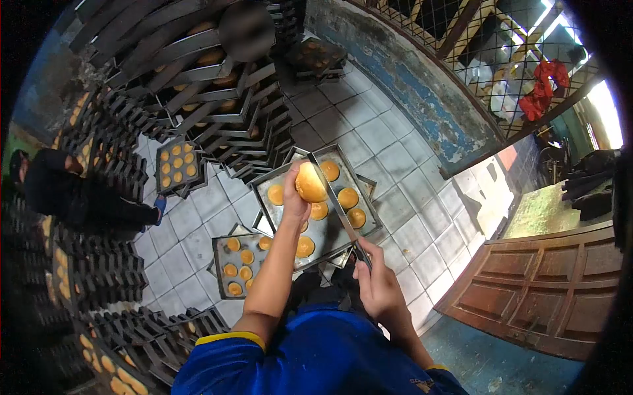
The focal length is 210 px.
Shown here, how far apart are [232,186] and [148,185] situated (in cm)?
90.0

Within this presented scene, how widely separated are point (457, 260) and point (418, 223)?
555 millimetres

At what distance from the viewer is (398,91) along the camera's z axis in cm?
150.4

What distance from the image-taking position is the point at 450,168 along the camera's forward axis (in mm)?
1447

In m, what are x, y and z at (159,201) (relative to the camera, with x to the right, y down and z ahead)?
(-1.345, 0.009, 1.388)

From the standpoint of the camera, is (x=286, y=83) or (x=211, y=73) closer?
(x=211, y=73)

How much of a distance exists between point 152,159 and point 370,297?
2197 mm

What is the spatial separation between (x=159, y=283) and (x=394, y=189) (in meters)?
2.154

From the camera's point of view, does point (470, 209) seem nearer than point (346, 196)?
No

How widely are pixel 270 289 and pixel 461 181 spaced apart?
6.390 feet

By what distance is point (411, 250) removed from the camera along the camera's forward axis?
145.0 cm

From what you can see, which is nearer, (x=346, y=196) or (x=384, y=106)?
(x=346, y=196)

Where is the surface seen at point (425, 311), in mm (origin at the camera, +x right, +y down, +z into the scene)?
(916, 932, 1367)

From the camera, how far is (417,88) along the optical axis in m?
1.302

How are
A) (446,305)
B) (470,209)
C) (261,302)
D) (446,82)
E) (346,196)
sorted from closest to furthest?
(261,302), (346,196), (446,82), (446,305), (470,209)

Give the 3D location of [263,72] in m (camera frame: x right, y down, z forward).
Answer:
(-0.191, -0.465, 0.622)

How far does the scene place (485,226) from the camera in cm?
149.8

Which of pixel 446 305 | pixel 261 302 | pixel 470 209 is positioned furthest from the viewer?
pixel 470 209

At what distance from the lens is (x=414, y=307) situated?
55.10 inches

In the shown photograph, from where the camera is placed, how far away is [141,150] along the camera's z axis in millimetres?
1479

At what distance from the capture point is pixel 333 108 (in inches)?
67.76

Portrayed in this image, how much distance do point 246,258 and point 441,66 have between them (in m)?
1.888

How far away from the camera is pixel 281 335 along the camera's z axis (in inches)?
12.60
